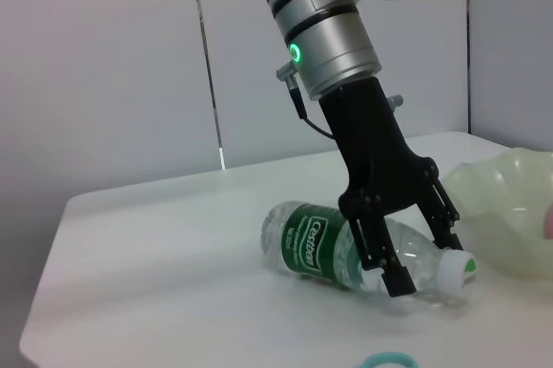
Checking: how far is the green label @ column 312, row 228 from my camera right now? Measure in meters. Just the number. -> 0.460
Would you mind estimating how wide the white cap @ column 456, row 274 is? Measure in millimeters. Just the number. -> 26
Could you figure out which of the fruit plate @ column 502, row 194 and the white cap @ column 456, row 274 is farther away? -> fruit plate
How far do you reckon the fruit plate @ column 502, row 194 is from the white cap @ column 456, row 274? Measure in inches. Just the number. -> 7.4
